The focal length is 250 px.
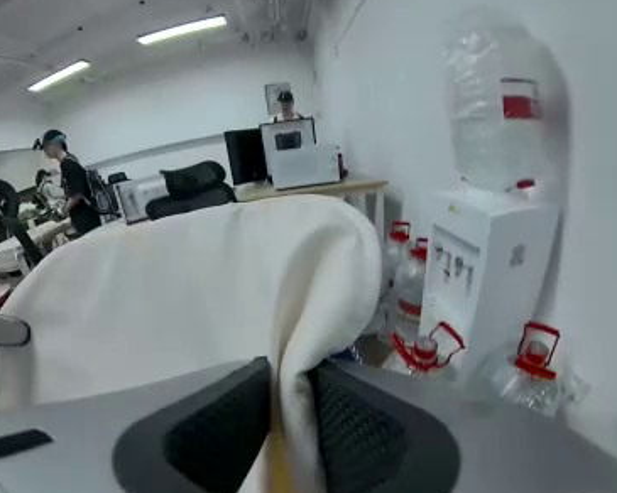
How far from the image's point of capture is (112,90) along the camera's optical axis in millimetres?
4035

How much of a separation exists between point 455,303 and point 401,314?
23.50 inches

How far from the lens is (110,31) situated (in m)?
2.676

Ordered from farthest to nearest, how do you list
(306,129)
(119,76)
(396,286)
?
(119,76), (306,129), (396,286)

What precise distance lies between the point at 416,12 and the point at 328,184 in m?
1.213

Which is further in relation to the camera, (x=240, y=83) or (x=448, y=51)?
(x=240, y=83)

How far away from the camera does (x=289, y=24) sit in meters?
3.678

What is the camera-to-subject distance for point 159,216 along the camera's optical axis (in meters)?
1.081

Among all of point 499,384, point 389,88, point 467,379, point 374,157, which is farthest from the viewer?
point 374,157

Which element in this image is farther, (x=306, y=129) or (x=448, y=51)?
(x=306, y=129)

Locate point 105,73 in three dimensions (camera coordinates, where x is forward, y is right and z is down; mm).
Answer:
(3770, -4204, -3639)

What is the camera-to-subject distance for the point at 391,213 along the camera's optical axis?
206.4cm

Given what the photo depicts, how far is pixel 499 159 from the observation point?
0.603m

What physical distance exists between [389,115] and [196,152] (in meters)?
4.426

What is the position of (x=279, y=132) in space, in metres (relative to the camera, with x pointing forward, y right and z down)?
(1.961, -0.227, -0.932)

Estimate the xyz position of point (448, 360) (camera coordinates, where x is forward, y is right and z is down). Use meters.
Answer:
(0.635, 0.390, 0.315)

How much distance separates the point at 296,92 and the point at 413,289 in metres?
4.782

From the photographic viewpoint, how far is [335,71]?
289.3cm

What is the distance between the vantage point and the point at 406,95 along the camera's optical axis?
1.424 m

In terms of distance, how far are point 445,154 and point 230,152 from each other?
1.769 metres

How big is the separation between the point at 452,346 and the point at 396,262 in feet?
2.665

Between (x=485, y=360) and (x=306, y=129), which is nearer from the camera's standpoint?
(x=485, y=360)

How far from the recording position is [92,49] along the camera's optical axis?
9.506 ft
